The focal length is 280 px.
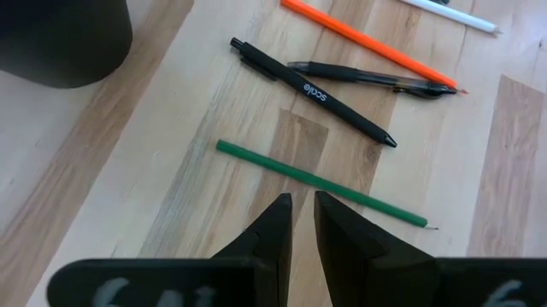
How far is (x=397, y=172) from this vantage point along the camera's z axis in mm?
212

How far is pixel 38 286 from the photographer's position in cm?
16.0

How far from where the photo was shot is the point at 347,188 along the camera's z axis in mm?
201

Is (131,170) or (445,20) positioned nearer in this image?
(131,170)

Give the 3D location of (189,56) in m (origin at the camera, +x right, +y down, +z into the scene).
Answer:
(-0.064, -0.073, 0.202)

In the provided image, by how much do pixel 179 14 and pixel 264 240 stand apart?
0.202m

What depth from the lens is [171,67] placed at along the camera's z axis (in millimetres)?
199

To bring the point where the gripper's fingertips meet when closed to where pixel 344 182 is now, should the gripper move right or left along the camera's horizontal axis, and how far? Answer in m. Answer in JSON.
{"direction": "right", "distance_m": 0.040}

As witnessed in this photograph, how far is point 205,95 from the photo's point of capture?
199 mm

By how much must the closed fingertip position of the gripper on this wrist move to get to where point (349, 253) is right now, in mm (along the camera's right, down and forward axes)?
(8, 5, -41)

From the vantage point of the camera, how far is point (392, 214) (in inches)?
7.97

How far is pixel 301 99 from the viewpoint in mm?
211

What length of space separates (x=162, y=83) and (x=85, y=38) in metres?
0.057

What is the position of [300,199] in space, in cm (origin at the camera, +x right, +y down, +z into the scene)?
(1.7, 3.0, 19.5)

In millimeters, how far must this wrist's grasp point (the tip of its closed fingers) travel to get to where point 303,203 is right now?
87

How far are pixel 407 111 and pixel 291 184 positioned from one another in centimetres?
11.5

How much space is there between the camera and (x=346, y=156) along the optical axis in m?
0.208

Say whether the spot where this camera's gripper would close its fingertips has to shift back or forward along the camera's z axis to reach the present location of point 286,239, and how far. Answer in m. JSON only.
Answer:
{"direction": "back", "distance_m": 0.038}

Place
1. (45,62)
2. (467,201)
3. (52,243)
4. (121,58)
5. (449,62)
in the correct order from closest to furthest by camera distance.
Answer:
1. (45,62)
2. (52,243)
3. (121,58)
4. (467,201)
5. (449,62)

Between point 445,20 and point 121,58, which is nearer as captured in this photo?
point 121,58

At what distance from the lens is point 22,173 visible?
0.170 m

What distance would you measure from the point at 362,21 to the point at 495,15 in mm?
139

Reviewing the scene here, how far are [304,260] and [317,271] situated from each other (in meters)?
0.012

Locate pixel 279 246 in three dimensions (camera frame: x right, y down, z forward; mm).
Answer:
(1, 21, 64)

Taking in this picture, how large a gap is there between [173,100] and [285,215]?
0.478 ft

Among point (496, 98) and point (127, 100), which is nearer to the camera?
point (127, 100)

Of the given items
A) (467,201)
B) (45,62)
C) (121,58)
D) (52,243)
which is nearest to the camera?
(45,62)
